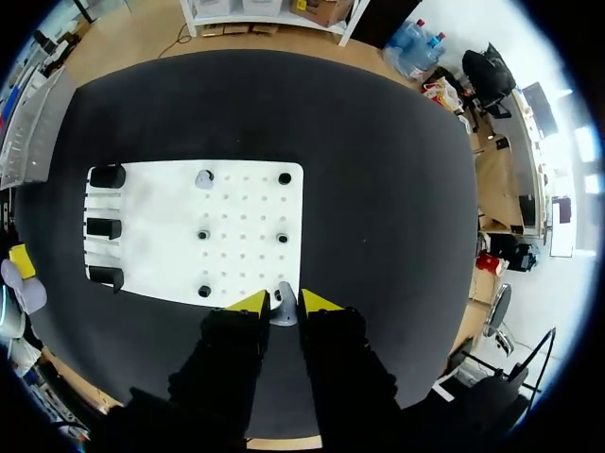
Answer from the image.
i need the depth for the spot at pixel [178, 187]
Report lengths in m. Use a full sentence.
Relative to the camera, the spot at pixel [178, 187] sits at a depth of 0.188 meters.

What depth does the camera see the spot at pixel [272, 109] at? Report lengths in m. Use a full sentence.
The spot at pixel [272, 109] is at a depth of 0.209 meters.

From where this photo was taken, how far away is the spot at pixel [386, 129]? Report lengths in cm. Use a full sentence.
Seen from the camera, the spot at pixel [386, 129] lies at a depth of 23.0 centimeters.

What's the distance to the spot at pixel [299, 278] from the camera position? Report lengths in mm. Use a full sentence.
The camera sees the spot at pixel [299, 278] at a depth of 210 millimeters.

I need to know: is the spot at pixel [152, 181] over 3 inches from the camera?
yes

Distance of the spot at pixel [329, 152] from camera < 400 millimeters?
yes

